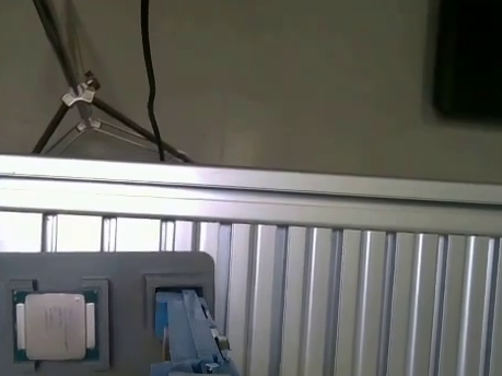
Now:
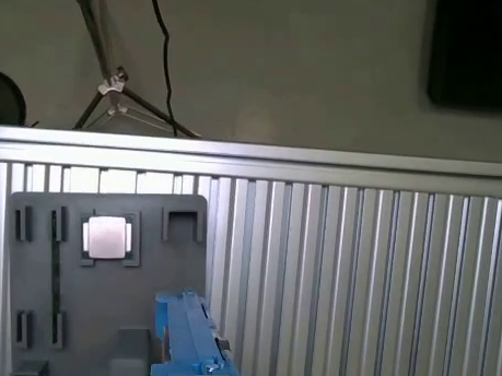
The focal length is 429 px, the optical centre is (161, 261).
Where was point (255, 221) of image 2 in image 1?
[288, 289]
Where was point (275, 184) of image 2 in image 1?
[316, 232]
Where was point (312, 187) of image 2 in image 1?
[371, 235]
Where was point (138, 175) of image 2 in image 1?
[104, 222]
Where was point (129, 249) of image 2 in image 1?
[92, 345]
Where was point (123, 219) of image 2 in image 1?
[80, 296]
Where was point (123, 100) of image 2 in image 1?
[94, 112]
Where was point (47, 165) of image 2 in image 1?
out of view
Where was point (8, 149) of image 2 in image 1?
out of view
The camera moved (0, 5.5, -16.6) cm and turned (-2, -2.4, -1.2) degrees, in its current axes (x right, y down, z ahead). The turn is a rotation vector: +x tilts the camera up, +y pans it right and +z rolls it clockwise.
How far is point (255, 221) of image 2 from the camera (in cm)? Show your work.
Same point in image 1: (288, 289)
Lens distortion: small
Without the rotation = (288, 289) rotated by (2, 2.4, 1.2) degrees = (307, 277)
Disparity in y = 277 - 221 = 56 px
Pixels from centre = 277 - 261 = 16 px
Depth = (focal length * move down - pixels from centre * move ahead) / disparity = (429 * 5.5 - 16 * (-16.6)) / 56 = (2359.5 - (-265.6)) / 56 = 2625.1 / 56 = 46.9 cm
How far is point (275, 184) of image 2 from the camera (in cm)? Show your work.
Same point in image 1: (316, 232)
Lens distortion: small
Without the rotation = (316, 232) rotated by (2, 2.4, 1.2) degrees = (338, 220)
Disparity in x = 338 - 275 = 63 px
Pixels from centre = 338 - 161 = 177 px
Depth = (focal length * move right - pixels from centre * move ahead) / disparity = (429 * 0 - 177 * (-16.6)) / 63 = (0 - (-2938.2)) / 63 = 2938.2 / 63 = 46.6 cm
